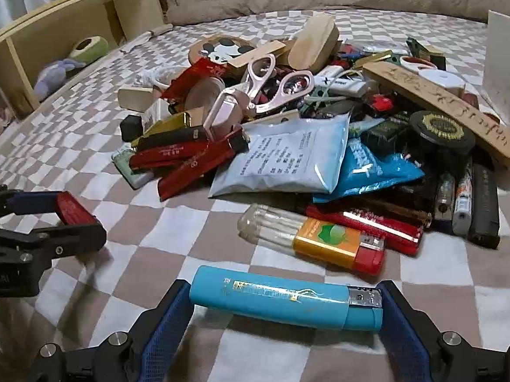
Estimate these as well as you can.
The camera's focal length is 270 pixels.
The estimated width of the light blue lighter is 2 cm.
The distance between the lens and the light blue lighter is 10 cm.
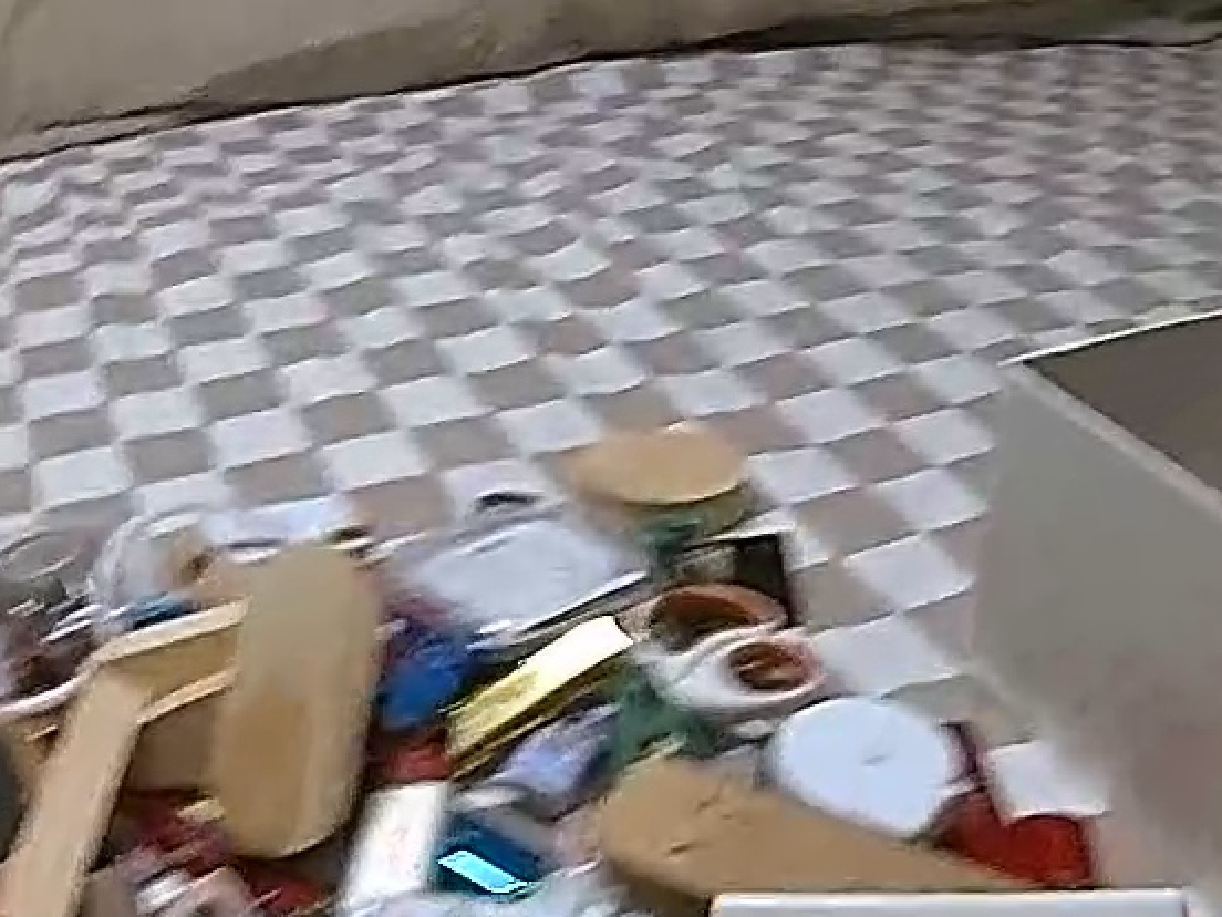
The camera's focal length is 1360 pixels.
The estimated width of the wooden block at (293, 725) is 4 cm.
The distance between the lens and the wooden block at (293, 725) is 36 cm.
